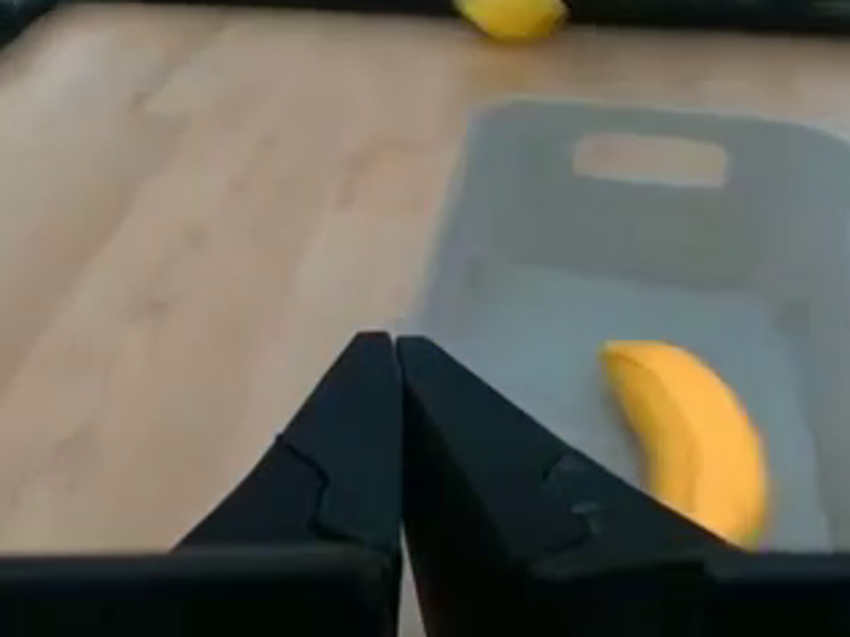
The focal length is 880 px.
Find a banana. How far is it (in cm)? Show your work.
Pixel: (689, 422)
Edges: (646, 457), (749, 416)
Span in pixels = sqrt((749 - 646)^2 + (457 - 416)^2) = 111 px
True span ≈ 3.4 cm
Distance = focal length * true span / span in pixels = 880 * 3.4 / 111 = 27.0 cm
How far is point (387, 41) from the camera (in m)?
0.582
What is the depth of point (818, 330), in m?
0.313
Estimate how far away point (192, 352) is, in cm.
35.8
